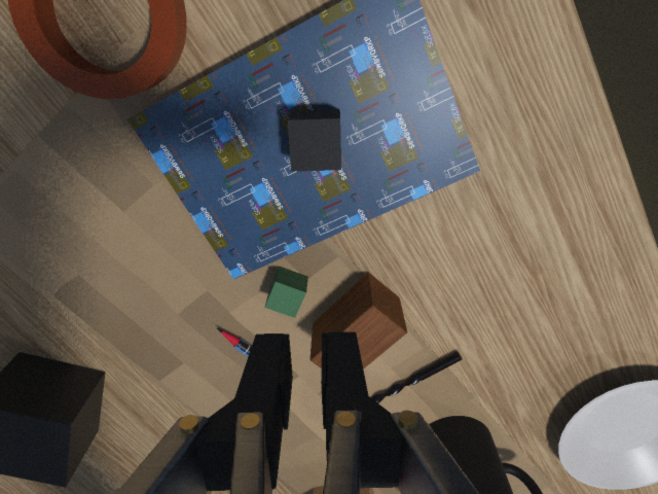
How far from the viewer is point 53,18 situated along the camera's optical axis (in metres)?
0.324

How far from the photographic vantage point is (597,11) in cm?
59.9

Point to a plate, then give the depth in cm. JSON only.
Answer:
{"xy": [615, 438], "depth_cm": 49.5}

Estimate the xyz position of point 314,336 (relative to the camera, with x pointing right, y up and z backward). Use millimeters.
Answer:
(-13, -80, -416)

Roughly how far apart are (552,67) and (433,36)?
0.091 metres

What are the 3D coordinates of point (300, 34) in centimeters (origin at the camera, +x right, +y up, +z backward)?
(-1.9, 14.4, -31.6)

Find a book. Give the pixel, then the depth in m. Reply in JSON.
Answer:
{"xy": [312, 69], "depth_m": 0.325}

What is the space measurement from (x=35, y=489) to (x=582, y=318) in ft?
2.072

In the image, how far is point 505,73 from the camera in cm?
34.0

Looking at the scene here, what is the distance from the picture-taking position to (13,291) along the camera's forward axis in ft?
1.402

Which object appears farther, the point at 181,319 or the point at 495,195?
the point at 181,319

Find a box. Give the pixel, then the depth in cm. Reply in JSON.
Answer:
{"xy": [47, 417], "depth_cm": 40.5}

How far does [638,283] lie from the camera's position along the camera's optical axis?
41.6cm

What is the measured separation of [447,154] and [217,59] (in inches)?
7.23

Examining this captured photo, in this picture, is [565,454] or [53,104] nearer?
[53,104]

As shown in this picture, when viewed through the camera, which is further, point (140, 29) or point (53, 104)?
point (53, 104)

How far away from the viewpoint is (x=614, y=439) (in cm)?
49.6

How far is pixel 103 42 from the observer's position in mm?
334

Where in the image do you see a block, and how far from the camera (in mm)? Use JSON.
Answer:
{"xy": [315, 140], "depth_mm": 312}

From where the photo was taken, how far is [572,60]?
0.335 metres

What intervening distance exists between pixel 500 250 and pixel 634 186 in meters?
0.115
